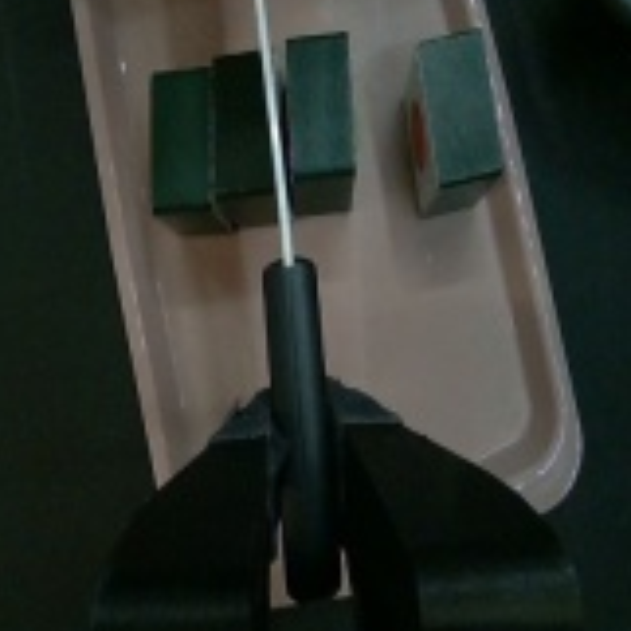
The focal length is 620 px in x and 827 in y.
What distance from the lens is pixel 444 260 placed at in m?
0.21

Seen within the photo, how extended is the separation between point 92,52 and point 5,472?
11.5cm

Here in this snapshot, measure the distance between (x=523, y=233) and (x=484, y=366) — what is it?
0.112 feet

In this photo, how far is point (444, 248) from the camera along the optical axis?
0.21 metres

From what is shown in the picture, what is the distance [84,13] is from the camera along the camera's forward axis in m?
0.21

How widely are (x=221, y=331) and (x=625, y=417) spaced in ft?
0.43

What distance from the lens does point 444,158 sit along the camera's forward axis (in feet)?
0.57

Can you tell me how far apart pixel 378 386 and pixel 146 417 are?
7.6cm

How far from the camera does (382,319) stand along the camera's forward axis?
0.21 m

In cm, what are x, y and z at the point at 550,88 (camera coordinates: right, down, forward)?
(8.0, -5.8, 21.4)

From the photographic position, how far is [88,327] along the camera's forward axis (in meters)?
0.21

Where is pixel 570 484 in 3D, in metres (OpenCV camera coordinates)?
(0.079, 0.039, 0.197)

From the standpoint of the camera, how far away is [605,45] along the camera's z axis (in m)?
0.21

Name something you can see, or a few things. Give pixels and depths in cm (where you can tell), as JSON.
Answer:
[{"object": "tray", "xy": [456, 342], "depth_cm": 20.5}, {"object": "blade", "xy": [260, 13]}, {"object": "knife handle", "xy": [280, 397]}]

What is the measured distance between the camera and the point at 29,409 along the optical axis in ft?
0.69
